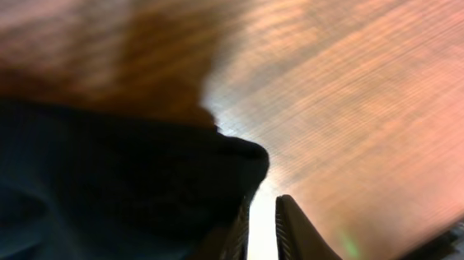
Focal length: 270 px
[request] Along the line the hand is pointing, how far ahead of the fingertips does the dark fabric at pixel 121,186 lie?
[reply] Roughly 3.4 centimetres
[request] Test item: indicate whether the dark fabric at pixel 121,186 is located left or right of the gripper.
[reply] Left
